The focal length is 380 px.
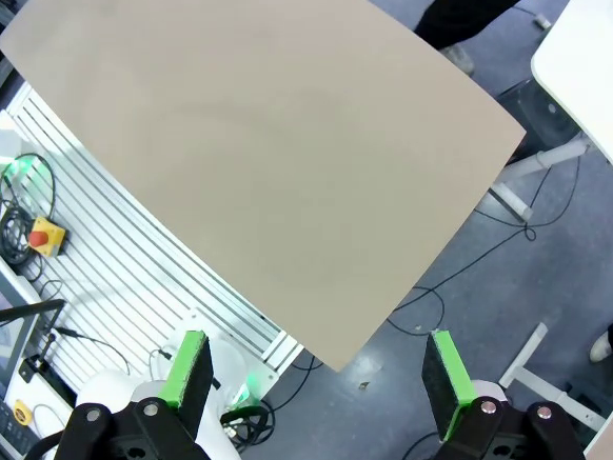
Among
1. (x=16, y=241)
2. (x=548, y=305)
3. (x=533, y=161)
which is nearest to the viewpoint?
(x=16, y=241)

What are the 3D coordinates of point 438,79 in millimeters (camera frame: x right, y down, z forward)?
(253, -292, 668)

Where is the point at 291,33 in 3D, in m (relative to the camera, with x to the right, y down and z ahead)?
(-0.032, -0.382, 0.674)

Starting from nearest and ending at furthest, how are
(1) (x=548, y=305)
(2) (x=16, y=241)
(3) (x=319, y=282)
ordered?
(3) (x=319, y=282) < (2) (x=16, y=241) < (1) (x=548, y=305)

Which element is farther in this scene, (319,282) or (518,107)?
(518,107)

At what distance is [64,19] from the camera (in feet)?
2.257

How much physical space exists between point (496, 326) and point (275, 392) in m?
1.023

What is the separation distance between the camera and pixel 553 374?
59.37 inches

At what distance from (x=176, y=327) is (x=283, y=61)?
1.976 ft

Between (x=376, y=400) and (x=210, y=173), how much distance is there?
4.287ft

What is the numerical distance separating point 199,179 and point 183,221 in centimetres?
8.1

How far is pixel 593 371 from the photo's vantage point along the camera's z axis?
4.921 ft

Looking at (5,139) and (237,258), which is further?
(5,139)

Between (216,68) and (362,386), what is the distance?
54.24 inches

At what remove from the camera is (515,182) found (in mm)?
1538

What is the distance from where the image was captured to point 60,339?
2.628 feet

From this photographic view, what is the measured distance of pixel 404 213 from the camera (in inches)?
26.01

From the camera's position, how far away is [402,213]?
661 millimetres

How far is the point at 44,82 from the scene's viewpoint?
26.88 inches

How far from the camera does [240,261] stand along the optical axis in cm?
66.3

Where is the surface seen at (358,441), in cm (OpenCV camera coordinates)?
(22.9, 96.0, 153.6)

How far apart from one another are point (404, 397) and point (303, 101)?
1.375m
